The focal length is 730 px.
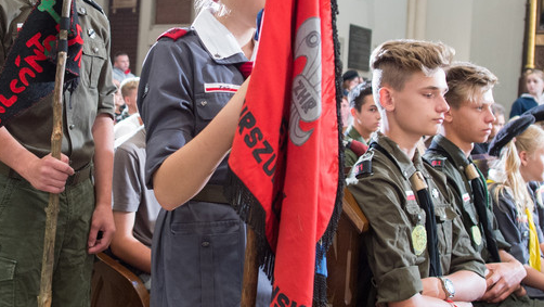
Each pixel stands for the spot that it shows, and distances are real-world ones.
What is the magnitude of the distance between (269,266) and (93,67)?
0.89m

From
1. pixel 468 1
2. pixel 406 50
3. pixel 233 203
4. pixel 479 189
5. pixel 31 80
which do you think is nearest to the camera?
pixel 233 203

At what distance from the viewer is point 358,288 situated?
82.4 inches

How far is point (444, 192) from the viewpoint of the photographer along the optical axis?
2.30 meters

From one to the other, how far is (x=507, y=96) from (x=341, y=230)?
11.6m

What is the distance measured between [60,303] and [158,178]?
770 millimetres

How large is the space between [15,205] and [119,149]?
0.52 metres

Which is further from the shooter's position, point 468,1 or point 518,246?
point 468,1

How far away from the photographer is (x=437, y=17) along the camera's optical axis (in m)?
13.4

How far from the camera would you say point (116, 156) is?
2232mm

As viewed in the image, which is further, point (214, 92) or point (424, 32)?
point (424, 32)

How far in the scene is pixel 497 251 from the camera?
2497mm

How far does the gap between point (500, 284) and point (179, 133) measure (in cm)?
135

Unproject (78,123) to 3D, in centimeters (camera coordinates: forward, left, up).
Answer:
(185, 50, 8)

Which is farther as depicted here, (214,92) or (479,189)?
(479,189)

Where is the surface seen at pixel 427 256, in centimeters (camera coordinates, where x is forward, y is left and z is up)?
(213, -43, -28)

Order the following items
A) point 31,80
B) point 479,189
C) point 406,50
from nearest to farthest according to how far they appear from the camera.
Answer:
point 31,80, point 406,50, point 479,189

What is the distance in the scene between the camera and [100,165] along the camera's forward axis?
1954mm

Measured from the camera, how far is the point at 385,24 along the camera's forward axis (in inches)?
483

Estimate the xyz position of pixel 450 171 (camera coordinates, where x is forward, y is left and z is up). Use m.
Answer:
(2.36, -0.55, -0.05)

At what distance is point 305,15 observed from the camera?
114 centimetres

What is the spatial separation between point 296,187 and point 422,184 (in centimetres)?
102

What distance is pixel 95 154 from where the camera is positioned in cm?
196
